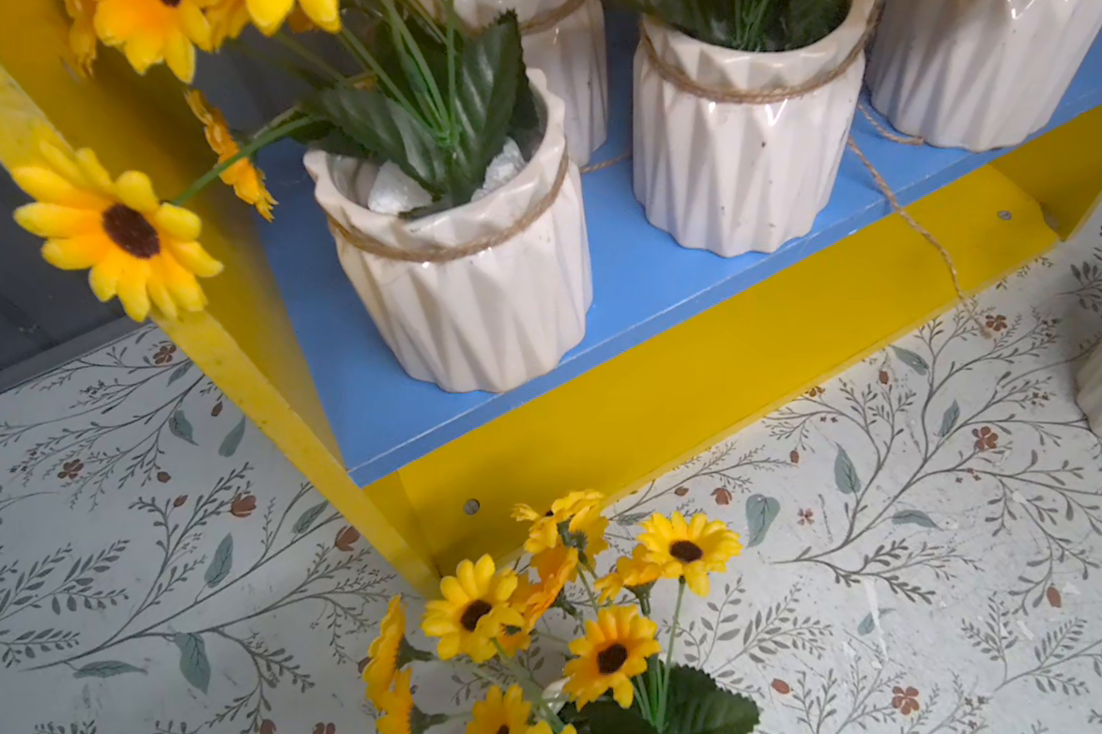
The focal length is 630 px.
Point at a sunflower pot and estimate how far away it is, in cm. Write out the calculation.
Location: (742, 119)
Edge pixels: (634, 109), (854, 112)
Span in the image = √((854 − 634)² + (112 − 109)²) = 220 px
True span ≈ 8.4 cm
Distance = focal length × true span / span in the image = 630 × 8.4 / 220 = 24.1 cm
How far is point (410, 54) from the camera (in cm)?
17.9
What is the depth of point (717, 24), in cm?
22.8
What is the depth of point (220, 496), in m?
0.397
